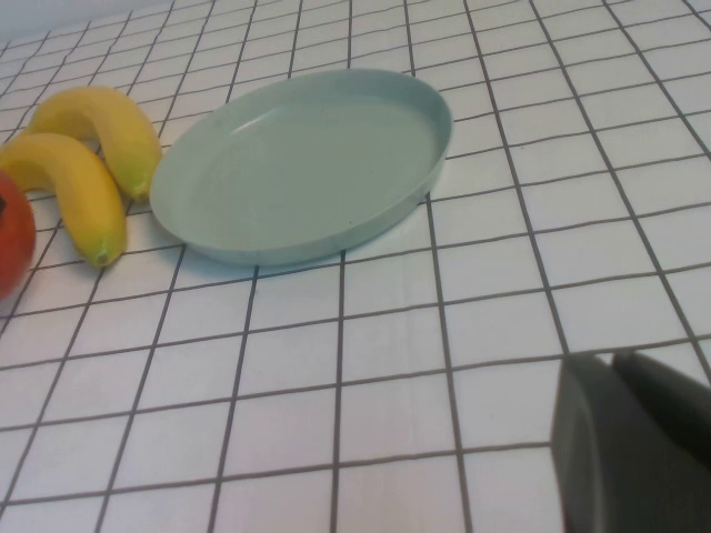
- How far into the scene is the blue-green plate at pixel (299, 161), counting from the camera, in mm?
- 444 mm
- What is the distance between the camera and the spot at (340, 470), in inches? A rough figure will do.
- 11 in
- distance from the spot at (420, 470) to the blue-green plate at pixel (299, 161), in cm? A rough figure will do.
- 25 cm
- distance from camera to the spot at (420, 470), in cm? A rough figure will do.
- 26 cm
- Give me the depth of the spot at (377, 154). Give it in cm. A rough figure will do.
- 43 cm
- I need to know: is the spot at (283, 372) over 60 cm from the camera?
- No
